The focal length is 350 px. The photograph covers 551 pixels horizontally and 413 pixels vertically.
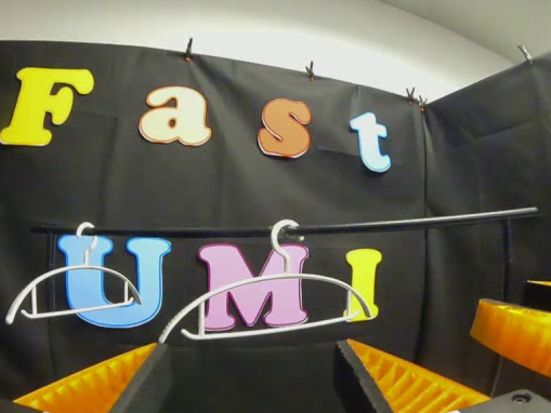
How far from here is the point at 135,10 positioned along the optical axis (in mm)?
1542

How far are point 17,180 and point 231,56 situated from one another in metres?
0.940

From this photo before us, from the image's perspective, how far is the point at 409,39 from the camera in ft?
7.056

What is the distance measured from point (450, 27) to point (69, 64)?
9.700 feet

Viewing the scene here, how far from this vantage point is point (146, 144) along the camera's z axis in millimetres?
1000

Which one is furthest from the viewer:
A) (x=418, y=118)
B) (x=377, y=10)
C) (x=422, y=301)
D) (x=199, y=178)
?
(x=377, y=10)

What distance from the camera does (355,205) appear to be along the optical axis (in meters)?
1.222

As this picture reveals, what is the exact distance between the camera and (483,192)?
3.666 ft

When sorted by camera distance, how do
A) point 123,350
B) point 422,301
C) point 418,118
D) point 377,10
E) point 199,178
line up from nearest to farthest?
point 123,350, point 199,178, point 422,301, point 418,118, point 377,10

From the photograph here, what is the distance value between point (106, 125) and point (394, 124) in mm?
1144

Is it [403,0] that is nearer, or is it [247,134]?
[247,134]

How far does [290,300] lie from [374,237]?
40.3 cm

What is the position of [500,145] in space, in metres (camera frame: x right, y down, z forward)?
(0.848, -0.241, 1.079)

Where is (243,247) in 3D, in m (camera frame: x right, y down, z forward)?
(-0.098, 0.141, 1.041)

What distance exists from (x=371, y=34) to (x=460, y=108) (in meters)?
1.137

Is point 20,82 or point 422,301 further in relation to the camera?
point 422,301

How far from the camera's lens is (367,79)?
4.925ft

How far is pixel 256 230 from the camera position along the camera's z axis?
21.17 inches

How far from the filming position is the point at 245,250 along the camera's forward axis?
1041mm

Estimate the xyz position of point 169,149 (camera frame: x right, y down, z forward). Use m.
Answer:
(-0.330, -0.200, 1.027)

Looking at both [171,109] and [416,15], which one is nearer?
[171,109]

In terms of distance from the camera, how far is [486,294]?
41.03 inches

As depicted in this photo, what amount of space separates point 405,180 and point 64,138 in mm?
1264
